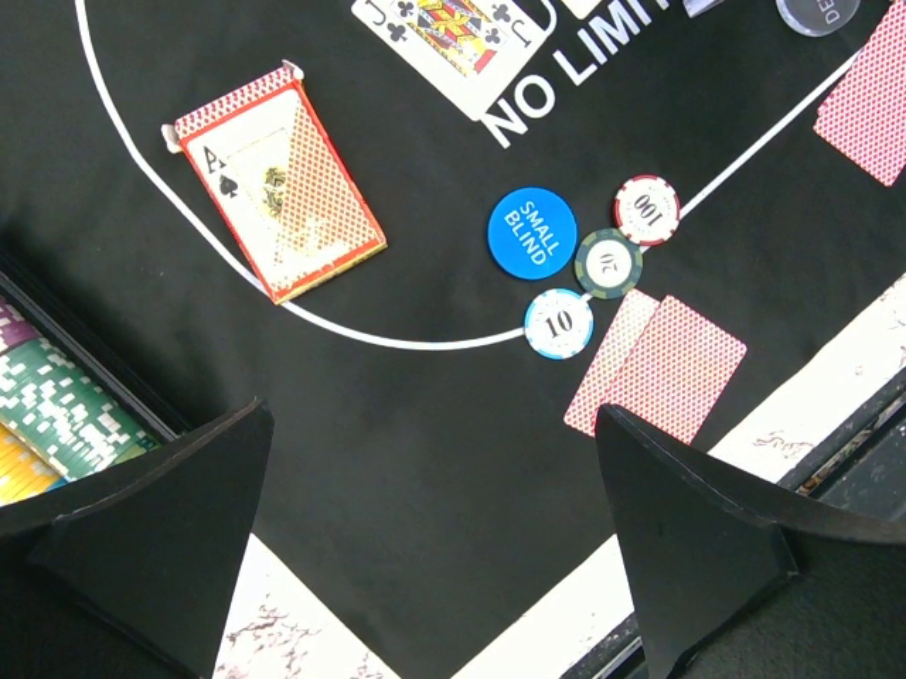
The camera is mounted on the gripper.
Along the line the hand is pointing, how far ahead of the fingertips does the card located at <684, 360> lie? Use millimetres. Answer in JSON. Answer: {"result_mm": 123}
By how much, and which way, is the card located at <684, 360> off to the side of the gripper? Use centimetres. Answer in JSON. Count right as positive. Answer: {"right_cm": 14.2}
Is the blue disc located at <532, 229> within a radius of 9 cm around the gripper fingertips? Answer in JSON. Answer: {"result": false}
